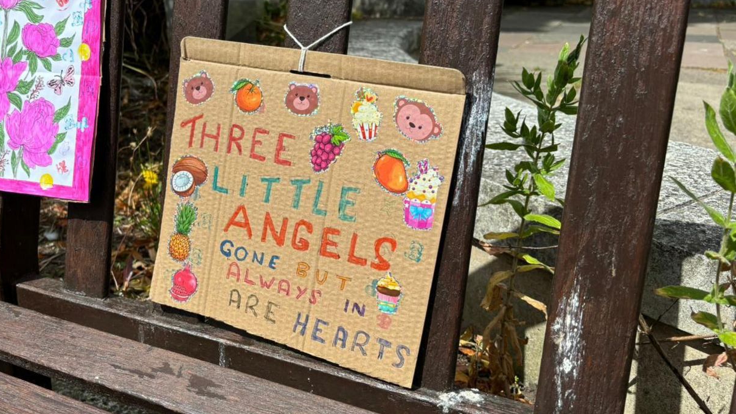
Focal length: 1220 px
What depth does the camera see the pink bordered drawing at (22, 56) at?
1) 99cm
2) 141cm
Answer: 2)
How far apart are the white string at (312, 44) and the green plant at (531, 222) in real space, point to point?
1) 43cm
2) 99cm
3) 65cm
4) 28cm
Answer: 1)
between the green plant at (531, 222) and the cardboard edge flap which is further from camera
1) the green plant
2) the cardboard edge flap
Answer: 1)
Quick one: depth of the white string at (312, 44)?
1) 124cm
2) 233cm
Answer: 1)
